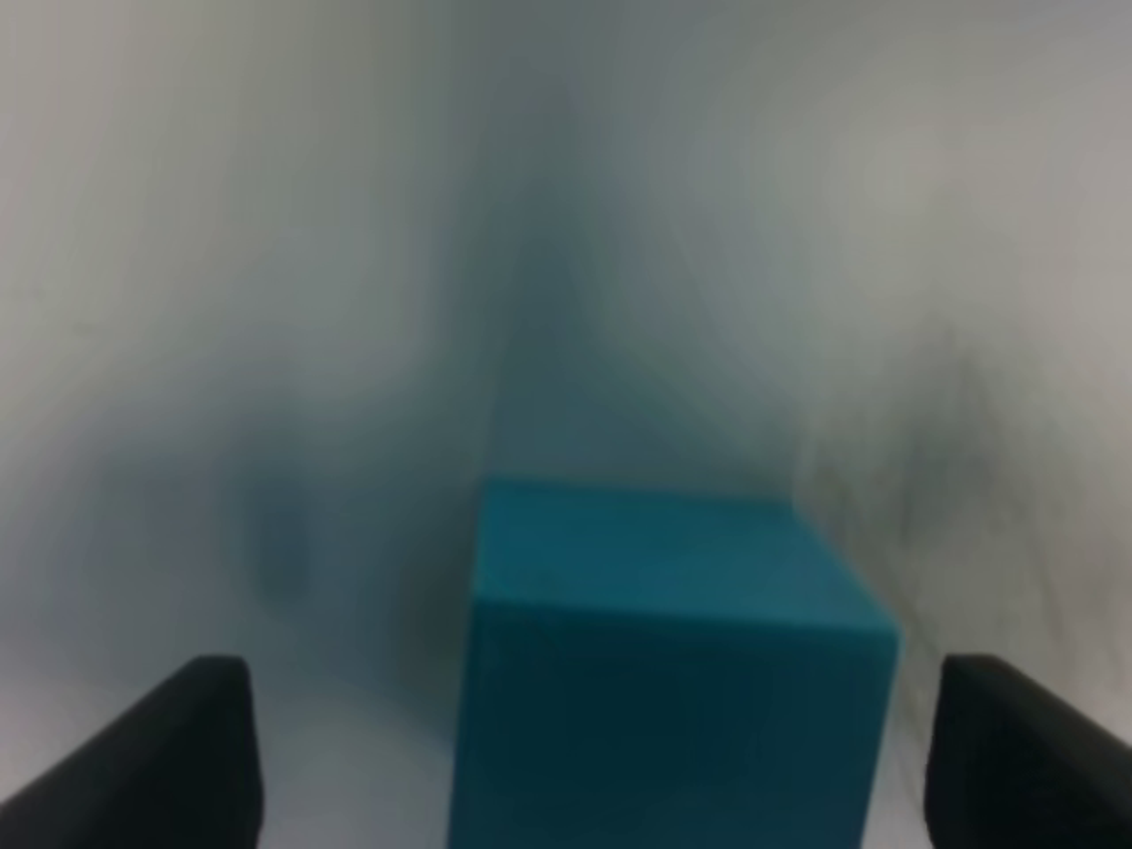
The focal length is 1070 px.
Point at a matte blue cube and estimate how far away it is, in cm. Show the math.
Location: (681, 664)
Opposite edges: (467, 664), (889, 696)
Apparent span = √((889 − 467)² + (696 − 664)²) = 423 px
Real span ≈ 4.1 cm
Depth = focal length × real span / apparent span = 1070 × 4.1 / 423 = 10.4 cm
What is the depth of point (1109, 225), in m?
0.121
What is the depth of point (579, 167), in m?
0.117
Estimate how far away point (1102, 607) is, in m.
0.130
